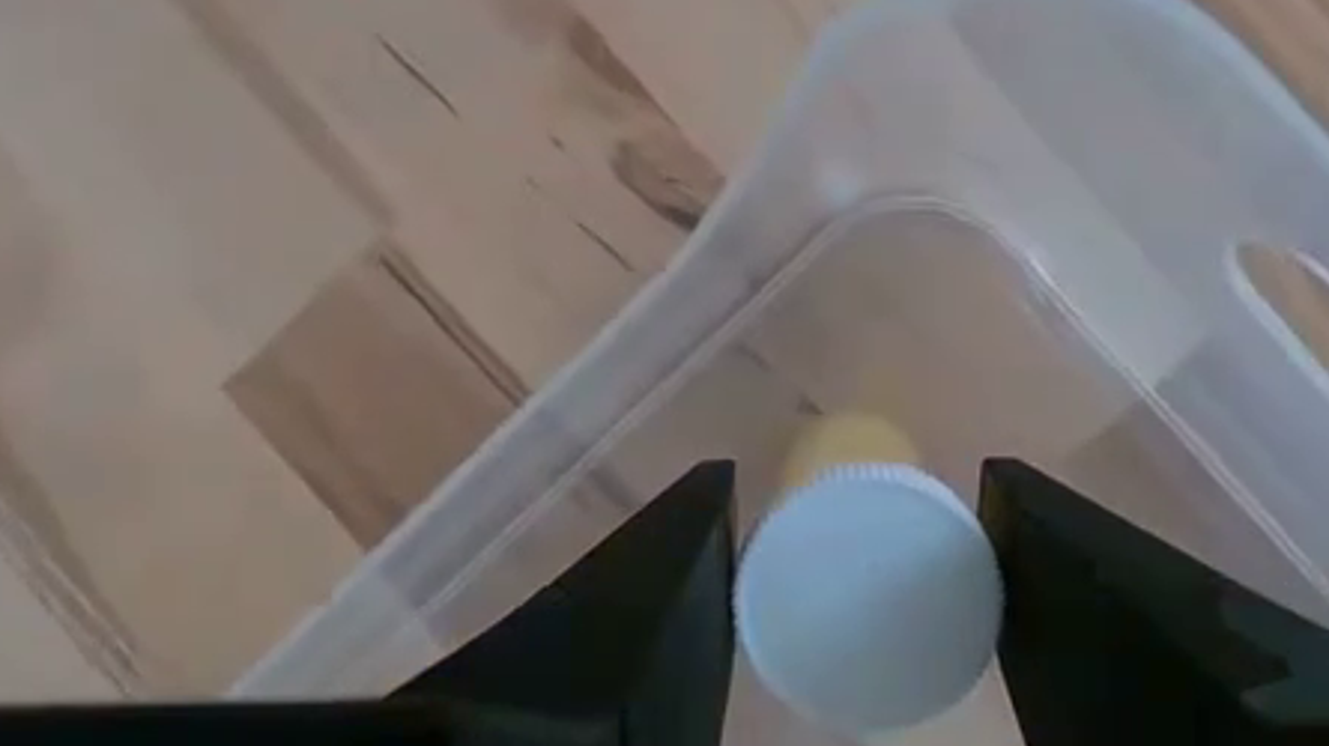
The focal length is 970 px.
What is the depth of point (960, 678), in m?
0.091
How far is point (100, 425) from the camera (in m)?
0.166
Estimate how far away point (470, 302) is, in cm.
16.2
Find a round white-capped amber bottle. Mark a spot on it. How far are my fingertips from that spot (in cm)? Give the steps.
Where the fingertips would meet: at (872, 494), depth ≈ 10.9 cm
Round white-capped amber bottle: at (870, 598), depth ≈ 9.0 cm
Forward = object depth − fingertip depth = 9.0 − 10.9 = -1.9 cm
Right of the fingertips ≈ -0.2 cm
Down from the fingertips ≈ 0.7 cm
Total distance = √(forward² + right² + down²) = √((-1.9)² + (-0.2)² + 0.7²) = 2.0 cm
